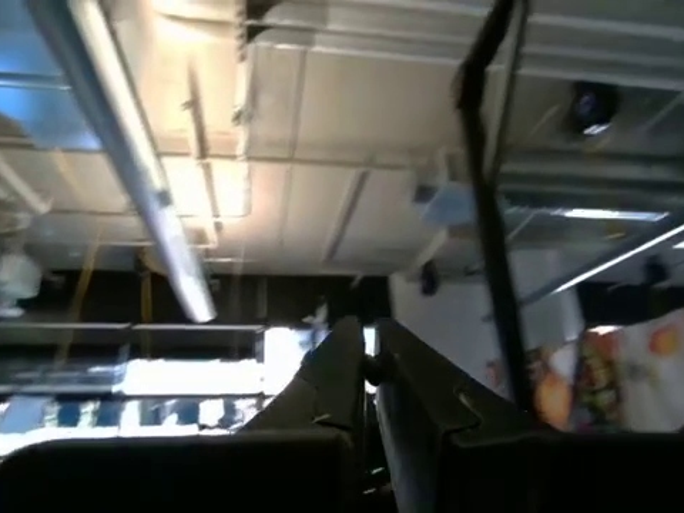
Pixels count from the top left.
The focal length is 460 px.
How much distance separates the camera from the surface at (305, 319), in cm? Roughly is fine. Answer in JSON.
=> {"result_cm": 504}
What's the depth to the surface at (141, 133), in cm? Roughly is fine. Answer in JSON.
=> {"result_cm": 196}
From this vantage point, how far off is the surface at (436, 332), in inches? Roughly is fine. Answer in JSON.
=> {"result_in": 194}
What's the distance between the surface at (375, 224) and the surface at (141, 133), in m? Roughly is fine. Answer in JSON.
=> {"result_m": 2.64}
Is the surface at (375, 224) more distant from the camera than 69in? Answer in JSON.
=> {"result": true}
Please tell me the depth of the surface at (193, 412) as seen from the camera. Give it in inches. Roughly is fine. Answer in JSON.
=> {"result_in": 172}
